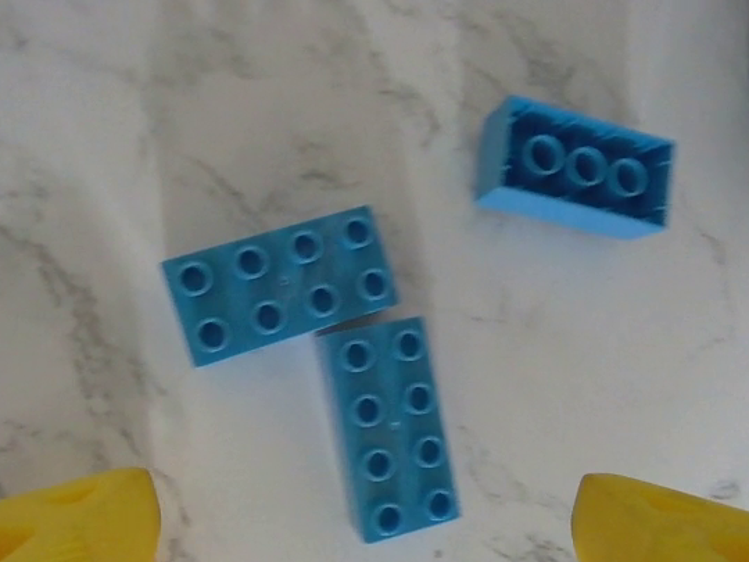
**Question:** If the robot collected items in top-down order as shown in the photo, which of the lengthwise brick near (390, 423) or the crosswise brick near (283, 283) would be collected earlier?
**Answer:** the crosswise brick

**Question:** In pixel coordinates with the origin at the top-left and y increasing downward, which has the larger y value: the lengthwise brick near (390, 423) or the crosswise brick near (283, 283)?
**Answer:** the lengthwise brick

